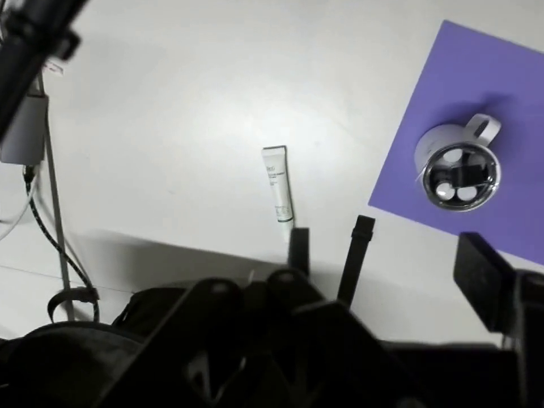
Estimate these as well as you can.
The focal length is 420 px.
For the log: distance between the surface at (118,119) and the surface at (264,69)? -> Somewhere around 0.231 metres.
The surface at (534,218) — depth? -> The surface at (534,218) sits about 0.547 metres away.
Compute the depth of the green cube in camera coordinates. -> This image doesn't seem to have a green cube in it.
